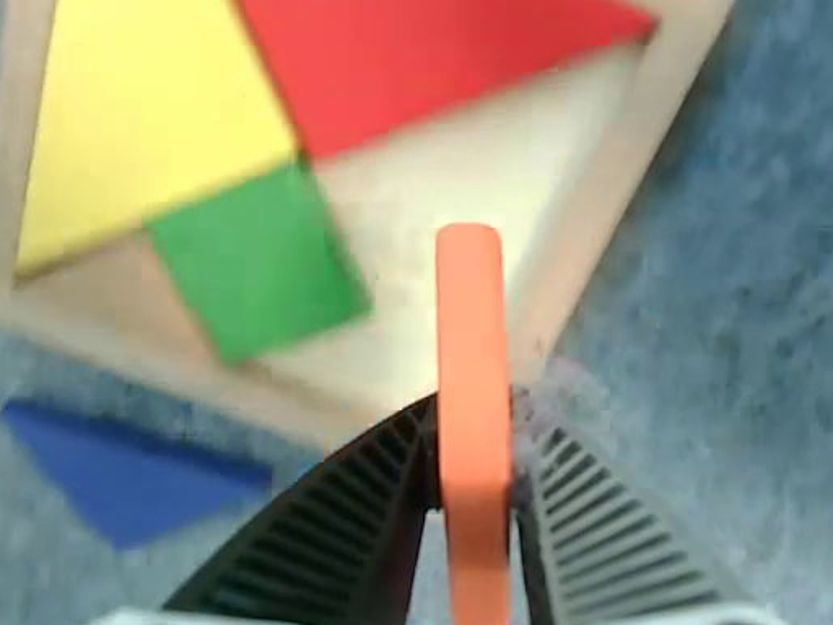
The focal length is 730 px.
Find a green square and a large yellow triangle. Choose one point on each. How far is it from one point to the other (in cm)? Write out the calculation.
Green square: pixel (254, 256), depth ≈ 15.1 cm
Large yellow triangle: pixel (160, 111), depth ≈ 14.0 cm
Offset in the image plane ≈ 3.0 cm
Depth offset = 15.1 - 14.0 = 1.1 cm
Total distance = √(offset in the image plane² + depth offset²) = √(3.0² + 1.1²) = 3.2 cm
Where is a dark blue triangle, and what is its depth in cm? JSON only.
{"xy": [139, 485], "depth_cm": 18.0}
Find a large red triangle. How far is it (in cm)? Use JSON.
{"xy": [388, 20], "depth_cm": 13.1}
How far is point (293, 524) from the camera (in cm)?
9.5
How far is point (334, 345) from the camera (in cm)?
16.7
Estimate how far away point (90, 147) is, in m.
0.144
